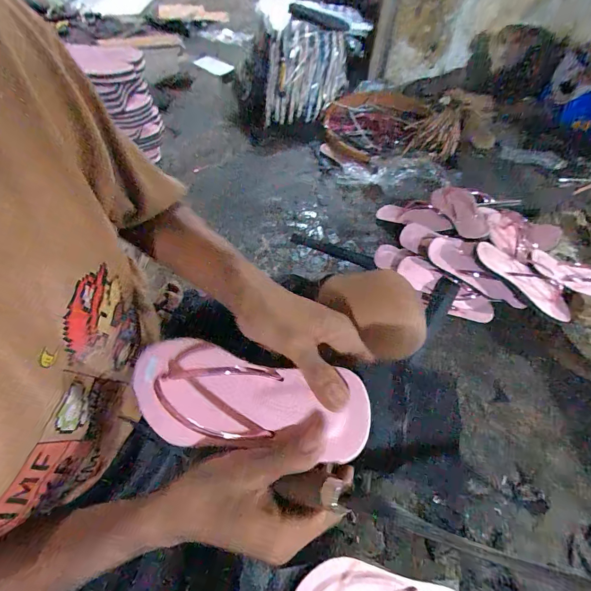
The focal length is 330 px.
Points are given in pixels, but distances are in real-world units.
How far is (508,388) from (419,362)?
0.205 m

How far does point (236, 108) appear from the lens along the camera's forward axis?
1.399 m

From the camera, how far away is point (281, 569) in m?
0.405

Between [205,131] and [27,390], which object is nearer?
[27,390]

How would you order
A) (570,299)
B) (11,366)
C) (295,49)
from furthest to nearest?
(295,49) > (570,299) > (11,366)

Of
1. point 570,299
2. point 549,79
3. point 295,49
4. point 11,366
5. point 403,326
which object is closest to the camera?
point 11,366

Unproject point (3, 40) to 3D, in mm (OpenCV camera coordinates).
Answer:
(-150, -130, 169)

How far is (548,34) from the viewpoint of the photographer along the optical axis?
125.5cm

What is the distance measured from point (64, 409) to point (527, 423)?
2.593ft

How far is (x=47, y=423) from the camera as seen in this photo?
255mm

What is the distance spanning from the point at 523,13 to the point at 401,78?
0.466 m

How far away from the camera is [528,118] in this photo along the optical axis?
132.0 centimetres

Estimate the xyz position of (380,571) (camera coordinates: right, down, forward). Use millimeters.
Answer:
(111, 361, 431)

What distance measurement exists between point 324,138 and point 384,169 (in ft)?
0.980

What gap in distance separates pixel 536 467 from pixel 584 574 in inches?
6.13

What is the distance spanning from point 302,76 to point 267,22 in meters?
0.238

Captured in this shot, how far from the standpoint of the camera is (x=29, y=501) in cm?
26.5

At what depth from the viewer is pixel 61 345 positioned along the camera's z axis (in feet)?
0.808

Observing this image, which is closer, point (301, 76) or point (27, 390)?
point (27, 390)

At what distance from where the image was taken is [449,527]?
56.5cm

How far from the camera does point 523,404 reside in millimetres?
691

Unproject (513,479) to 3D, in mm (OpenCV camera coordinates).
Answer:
(402, 339, 610)

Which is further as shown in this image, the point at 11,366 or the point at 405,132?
the point at 405,132
